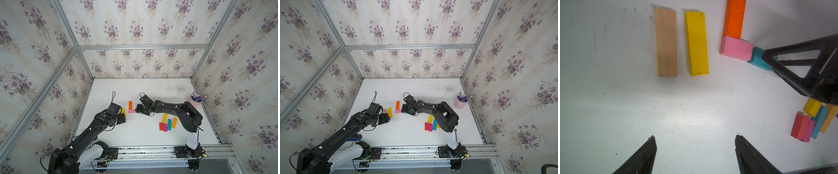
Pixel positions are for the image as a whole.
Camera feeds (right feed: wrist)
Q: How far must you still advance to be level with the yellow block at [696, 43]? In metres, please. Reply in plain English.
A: The gripper's remaining advance to be level with the yellow block at [696, 43] is 0.103 metres.
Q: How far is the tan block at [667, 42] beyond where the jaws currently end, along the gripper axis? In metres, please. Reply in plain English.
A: The remaining forward travel before the fingers are even with the tan block at [667, 42] is 0.093 metres.
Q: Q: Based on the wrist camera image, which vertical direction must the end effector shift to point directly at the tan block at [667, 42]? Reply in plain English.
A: In the camera picture, the jaws need to travel toward the tan block at [667, 42] by going up.
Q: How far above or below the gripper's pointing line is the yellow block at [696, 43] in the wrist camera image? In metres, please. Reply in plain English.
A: In the end effector frame, the vertical misalignment between the approach axis and the yellow block at [696, 43] is 0.074 metres up.
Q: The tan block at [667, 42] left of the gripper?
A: Yes
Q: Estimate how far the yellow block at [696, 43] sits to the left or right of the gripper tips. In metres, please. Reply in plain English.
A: Lining my fingers up with the yellow block at [696, 43] takes a sideways move of 0.002 metres left.
